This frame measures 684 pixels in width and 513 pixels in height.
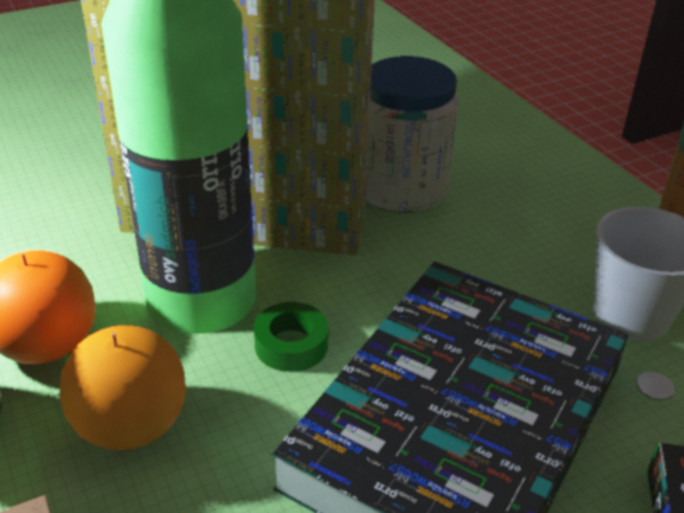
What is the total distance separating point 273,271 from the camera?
70.5cm

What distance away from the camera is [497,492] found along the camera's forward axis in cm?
49.8

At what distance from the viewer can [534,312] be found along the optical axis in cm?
62.1

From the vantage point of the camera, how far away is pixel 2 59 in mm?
1005

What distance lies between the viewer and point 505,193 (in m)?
0.802

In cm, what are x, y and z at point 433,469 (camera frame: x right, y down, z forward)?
(5.4, 12.6, 51.0)

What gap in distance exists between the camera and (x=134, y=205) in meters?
0.592

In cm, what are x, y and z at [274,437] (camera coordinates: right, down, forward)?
(-4.5, 12.0, 57.0)

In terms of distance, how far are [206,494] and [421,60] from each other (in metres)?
0.419

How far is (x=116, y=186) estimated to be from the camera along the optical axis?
2.335ft

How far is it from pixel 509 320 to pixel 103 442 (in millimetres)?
289

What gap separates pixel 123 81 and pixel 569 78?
206.4 centimetres

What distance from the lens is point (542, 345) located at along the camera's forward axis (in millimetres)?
594

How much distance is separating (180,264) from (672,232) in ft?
1.211
